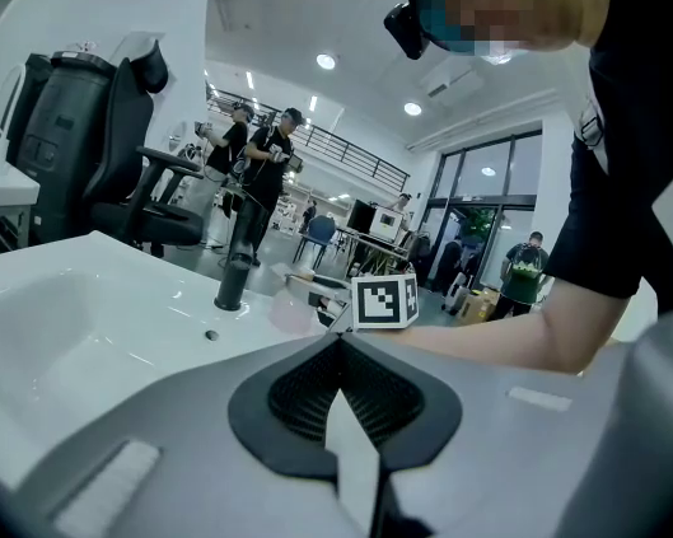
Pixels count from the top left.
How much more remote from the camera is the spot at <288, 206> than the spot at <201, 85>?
3.82 meters farther.
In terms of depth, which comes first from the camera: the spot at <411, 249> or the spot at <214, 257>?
The spot at <214, 257> is closer to the camera.
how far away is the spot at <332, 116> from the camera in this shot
5.43 meters from the camera.
